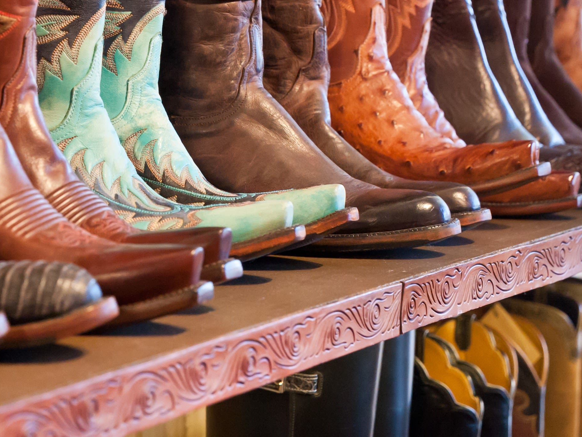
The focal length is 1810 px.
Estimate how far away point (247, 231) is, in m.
1.119
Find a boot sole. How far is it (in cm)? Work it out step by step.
Position in the image: (386, 238)
Edge pixels: (303, 250), (460, 229)
Apparent span = sqrt((460 - 303)^2 + (250 - 229)^2) = 158 px
Actual span: about 10.6 cm
Distance = focal length * actual span / apparent span = 1810 * 10.6 / 158 = 121.4 cm
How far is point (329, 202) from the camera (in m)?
1.175
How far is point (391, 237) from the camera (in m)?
1.211
